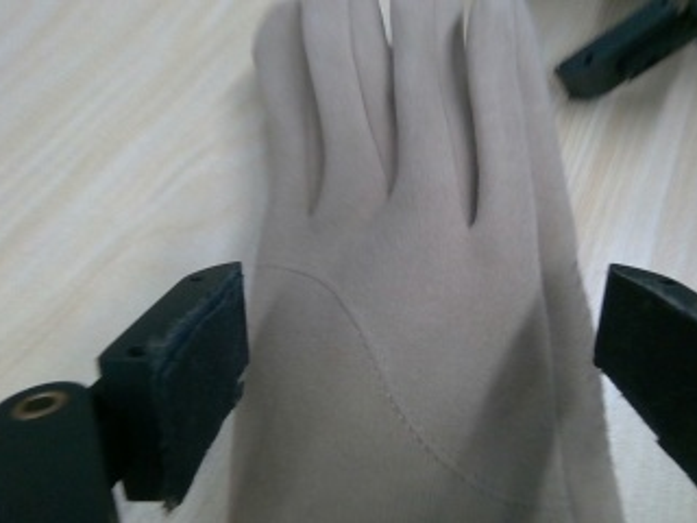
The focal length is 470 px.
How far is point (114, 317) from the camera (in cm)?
13.7
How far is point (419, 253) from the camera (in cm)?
14.2
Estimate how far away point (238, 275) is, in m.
0.092
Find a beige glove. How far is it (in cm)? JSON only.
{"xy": [421, 408], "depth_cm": 11.8}
